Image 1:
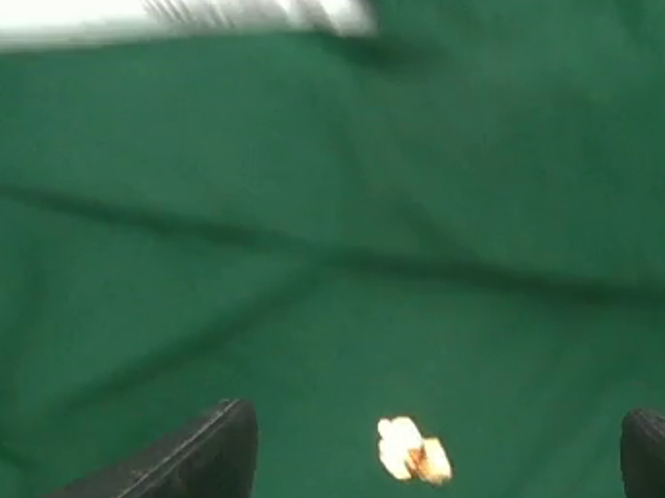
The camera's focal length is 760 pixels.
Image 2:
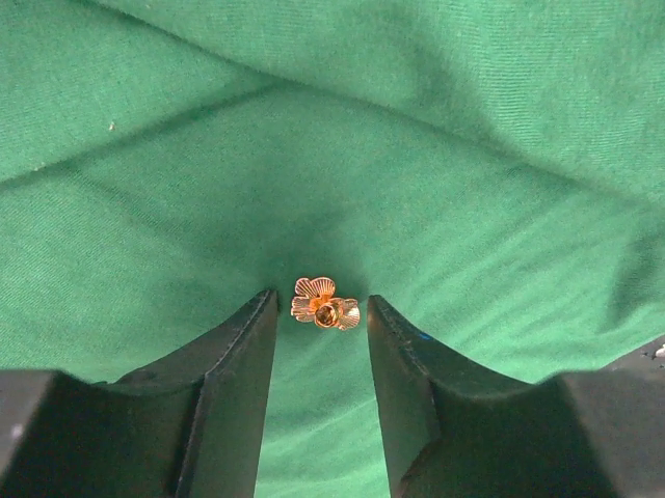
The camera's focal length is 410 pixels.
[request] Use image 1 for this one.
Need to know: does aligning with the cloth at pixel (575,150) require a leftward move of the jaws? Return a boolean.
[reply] false
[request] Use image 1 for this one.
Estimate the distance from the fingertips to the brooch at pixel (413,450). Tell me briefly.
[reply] Distance from the fingertips to the brooch at pixel (413,450): 16.7cm.
